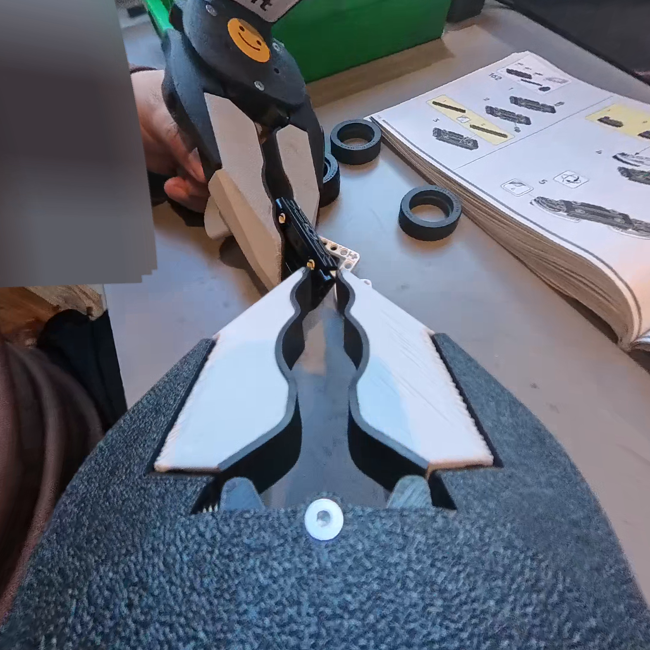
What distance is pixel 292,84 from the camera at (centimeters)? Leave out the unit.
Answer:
19.1
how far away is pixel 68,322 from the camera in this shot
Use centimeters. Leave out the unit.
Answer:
34.8
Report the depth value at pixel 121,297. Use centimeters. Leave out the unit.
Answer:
23.3
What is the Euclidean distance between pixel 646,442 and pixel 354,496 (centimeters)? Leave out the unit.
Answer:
15.0
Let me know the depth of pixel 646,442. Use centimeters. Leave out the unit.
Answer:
17.1
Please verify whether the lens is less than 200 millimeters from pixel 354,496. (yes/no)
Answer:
yes
